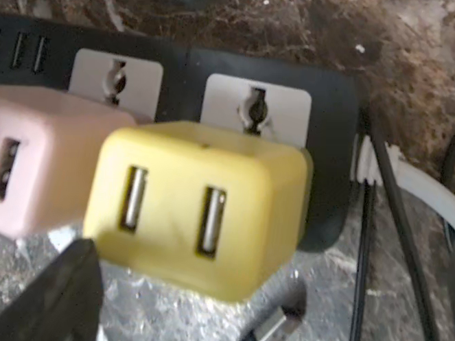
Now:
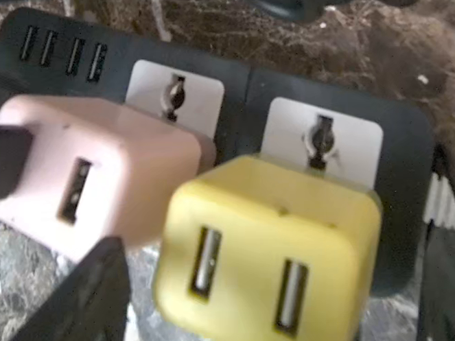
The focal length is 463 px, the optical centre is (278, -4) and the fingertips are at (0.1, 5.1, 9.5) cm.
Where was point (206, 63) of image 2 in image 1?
[146, 46]
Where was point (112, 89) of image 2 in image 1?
[55, 78]
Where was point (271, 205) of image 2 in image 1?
[194, 142]
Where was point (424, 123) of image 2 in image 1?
[351, 88]
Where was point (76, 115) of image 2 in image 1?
[4, 98]
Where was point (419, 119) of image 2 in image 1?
[346, 85]
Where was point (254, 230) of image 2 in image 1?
[177, 163]
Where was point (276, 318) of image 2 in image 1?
[199, 243]
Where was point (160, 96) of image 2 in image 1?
[103, 82]
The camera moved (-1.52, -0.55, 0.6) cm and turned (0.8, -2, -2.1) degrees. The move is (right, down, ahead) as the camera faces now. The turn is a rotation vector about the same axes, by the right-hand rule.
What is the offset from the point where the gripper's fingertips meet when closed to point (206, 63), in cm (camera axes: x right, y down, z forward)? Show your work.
In image 1: (146, 46)
Lens distortion: small
With the camera's turn undone = (146, 46) rotated by (-0.8, 2, 2.1) degrees = (161, 48)
Shift in x = 161 - 206 = -45 px
Pixels from centre = 161 - 278 = -117 px
Depth = (focal length * move right - pixels from centre * move ahead) / shift = (463 * (-1.52) - (-117) * 0.6) / (-45) = (-703.76 - (-70.2)) / (-45) = -633.56 / (-45) = 14.1 cm
Right of the camera = (x - centre x) * depth / focal length = (206 - 278) * 14.1 / 463 = -2.2 cm
Down from the camera = (y - centre y) * depth / focal length = (63 - (-4)) * 14.1 / 463 = 2.0 cm
Offset = (right, down, depth) - fingertips = (-2.2, 2.0, 14.1) - (0.1, 5.1, 9.5) = (-2.3, -3.1, 4.6) cm
Between the fingers? no
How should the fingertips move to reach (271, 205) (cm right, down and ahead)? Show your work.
In image 1: (194, 142)
Lens distortion: small
With the camera's turn undone = (194, 142) rotated by (-0.8, 2, 2.1) degrees = (205, 145)
Shift in x = 205 - 271 = -66 px
Pixels from centre = 205 - 278 = -73 px
Depth = (focal length * move right - pixels from centre * move ahead) / shift = (463 * (-1.52) - (-73) * 0.6) / (-66) = (-703.76 - (-43.8)) / (-66) = -659.96 / (-66) = 10.0 cm
Right of the camera ~ -0.1 cm
Down from the camera ~ 4.2 cm
Offset = (right, down, depth) - fingertips = (-0.1, 4.2, 10.0) - (0.1, 5.1, 9.5) = (-0.2, -0.9, 0.5) cm
Between the fingers? maybe
